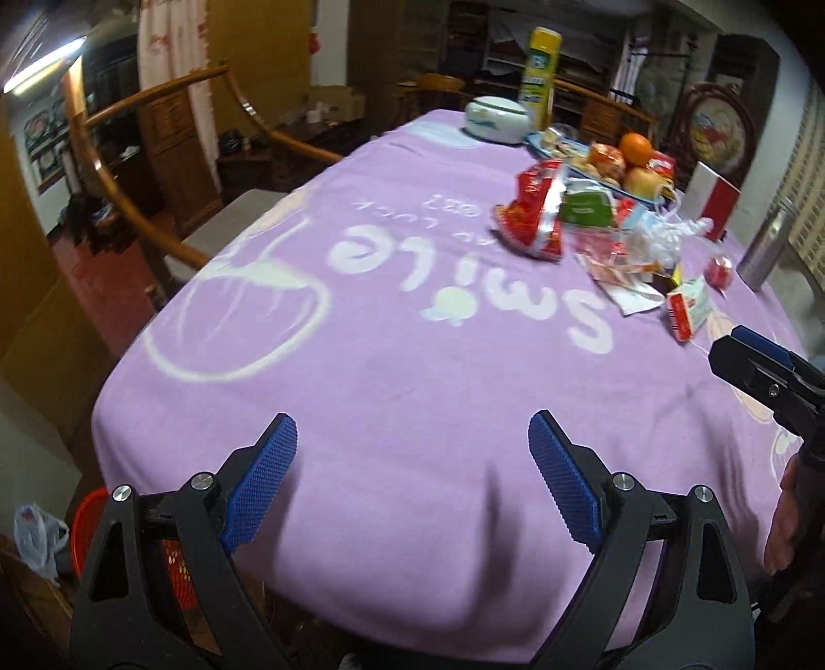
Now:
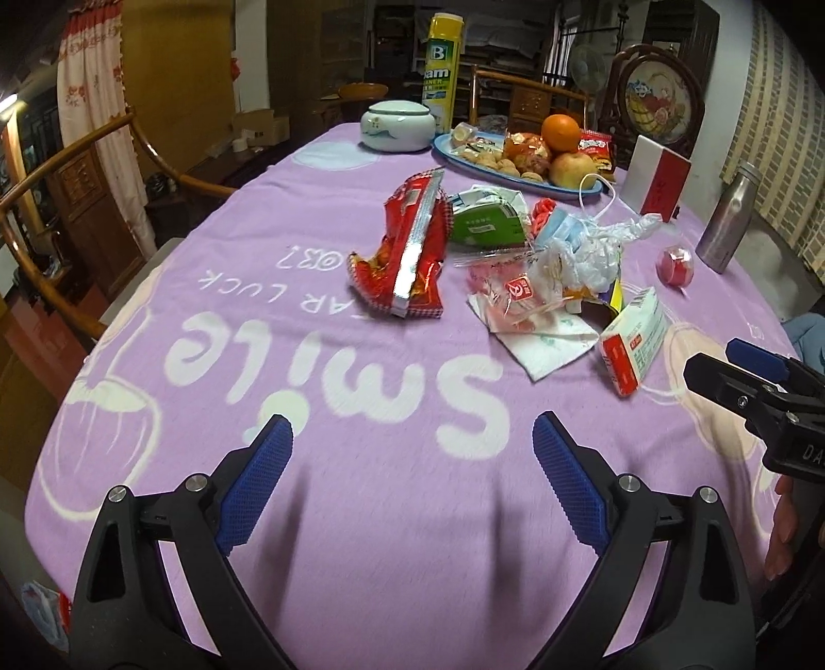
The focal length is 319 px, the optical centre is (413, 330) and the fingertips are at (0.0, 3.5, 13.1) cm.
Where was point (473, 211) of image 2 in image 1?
[580, 195]
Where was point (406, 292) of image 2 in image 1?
[544, 238]
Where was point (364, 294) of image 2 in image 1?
[508, 234]
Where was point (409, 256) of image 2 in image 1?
[546, 215]
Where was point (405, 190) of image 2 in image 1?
[539, 168]
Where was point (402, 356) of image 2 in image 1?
[538, 280]
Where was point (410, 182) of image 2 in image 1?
[544, 163]
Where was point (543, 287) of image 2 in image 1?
[629, 256]
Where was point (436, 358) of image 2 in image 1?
[561, 287]
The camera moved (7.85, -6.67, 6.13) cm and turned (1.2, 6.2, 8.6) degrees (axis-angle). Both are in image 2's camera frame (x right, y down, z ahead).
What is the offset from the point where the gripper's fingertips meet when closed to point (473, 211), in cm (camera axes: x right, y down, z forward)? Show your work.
Same point in image 1: (580, 195)
Lens distortion: too large to triangulate
Estimated depth: about 25.9 cm
Right of the camera: about 5.2 cm
Down from the camera: about -10.3 cm
From the fingertips = (right, down, depth) - fingertips = (5.2, -10.3, 25.9) - (0.0, 3.5, 13.1) = (5.2, -13.8, 12.8) cm
Between the fingers? no
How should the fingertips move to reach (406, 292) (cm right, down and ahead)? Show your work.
Same point in image 1: (544, 238)
Lens distortion: too large to triangulate
Estimated depth: about 20.3 cm
Right of the camera = (x - centre x) * depth / focal length = (406 - 413) * 20.3 / 319 = -0.4 cm
Down from the camera = (y - centre y) * depth / focal length = (292 - 330) * 20.3 / 319 = -2.4 cm
From the fingertips = (right, down, depth) - fingertips = (-0.4, -2.4, 20.3) - (0.0, 3.5, 13.1) = (-0.4, -5.9, 7.2) cm
Between the fingers? no
